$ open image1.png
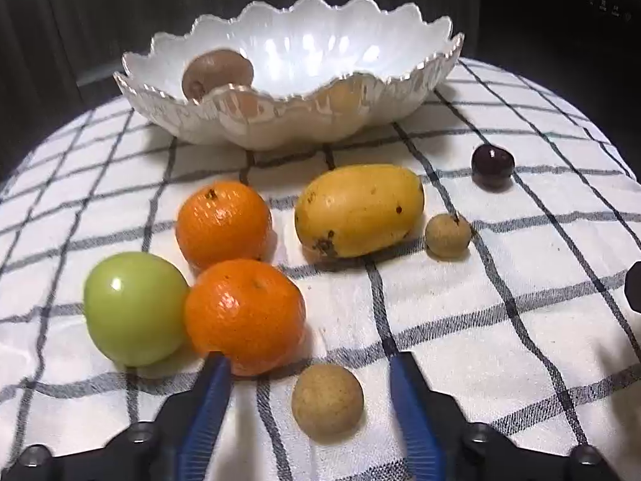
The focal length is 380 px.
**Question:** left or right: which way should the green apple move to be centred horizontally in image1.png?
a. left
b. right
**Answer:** b

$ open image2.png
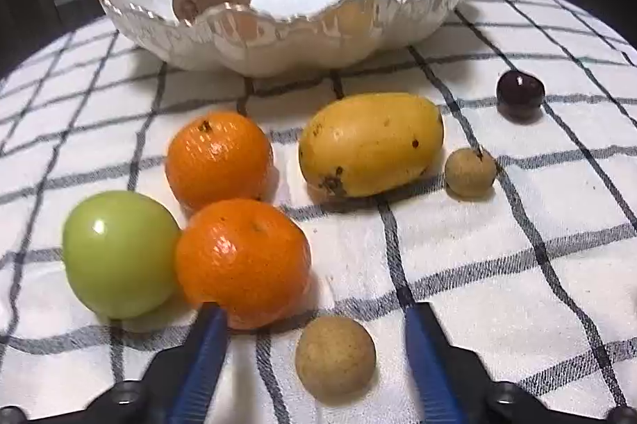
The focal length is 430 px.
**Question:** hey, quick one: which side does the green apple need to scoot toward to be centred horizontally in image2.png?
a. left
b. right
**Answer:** b

